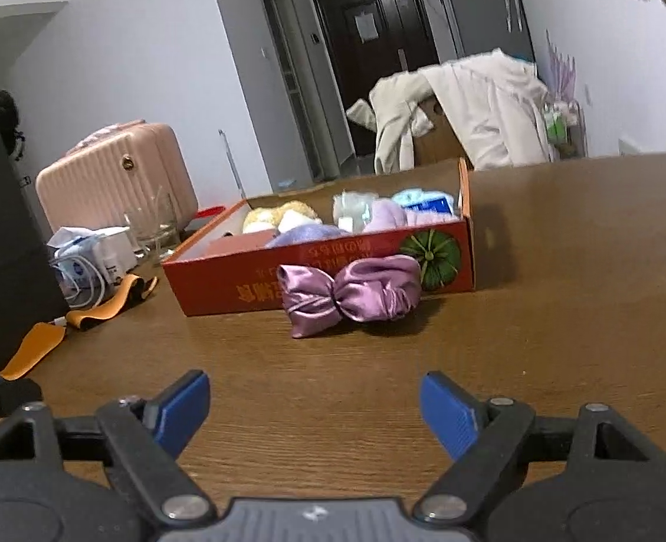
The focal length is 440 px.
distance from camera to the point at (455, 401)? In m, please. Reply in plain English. The point at (455, 401) lies at roughly 0.11 m from the camera.
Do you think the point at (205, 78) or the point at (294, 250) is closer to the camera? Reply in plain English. Measured from the camera, the closer of the point at (205, 78) and the point at (294, 250) is the point at (294, 250).
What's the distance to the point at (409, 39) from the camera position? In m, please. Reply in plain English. The point at (409, 39) is at a depth of 4.25 m.
